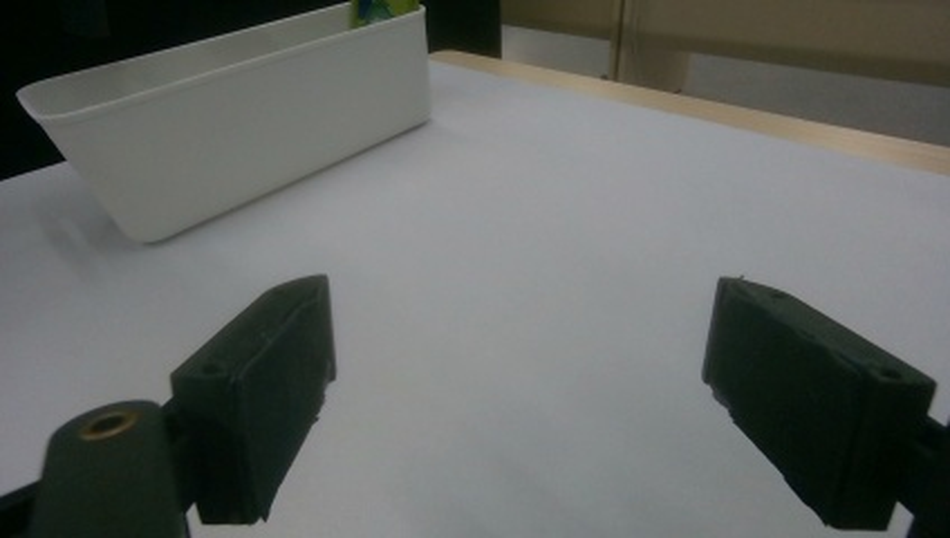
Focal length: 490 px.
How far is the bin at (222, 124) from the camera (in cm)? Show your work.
Real span ≈ 25.7 cm
Edge pixels: (72, 167), (426, 76)
Span in the image = √((426 - 72)² + (167 - 76)²) = 366 px
Distance from the camera = focal length × real span / span in the image = 490 × 25.7 / 366 = 34.4 cm
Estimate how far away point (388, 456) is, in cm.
19.6
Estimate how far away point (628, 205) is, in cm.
31.8
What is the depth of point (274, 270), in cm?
29.9
